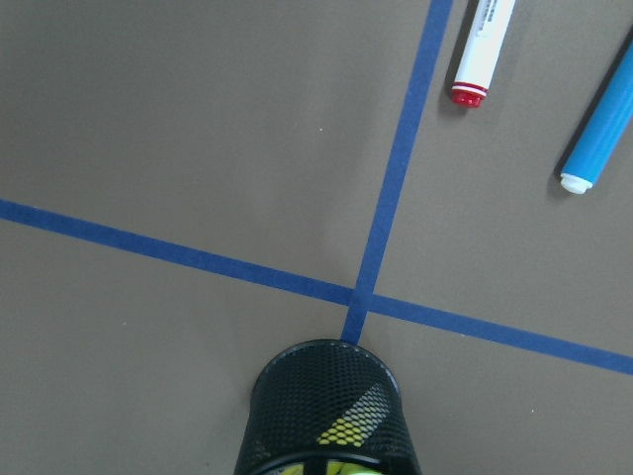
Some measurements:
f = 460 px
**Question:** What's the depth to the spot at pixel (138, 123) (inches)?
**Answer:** It's about 8.7 inches away.

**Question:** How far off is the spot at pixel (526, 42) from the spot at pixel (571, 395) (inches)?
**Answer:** roughly 7.3 inches

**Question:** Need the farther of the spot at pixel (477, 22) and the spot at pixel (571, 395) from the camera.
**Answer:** My answer is the spot at pixel (571, 395).

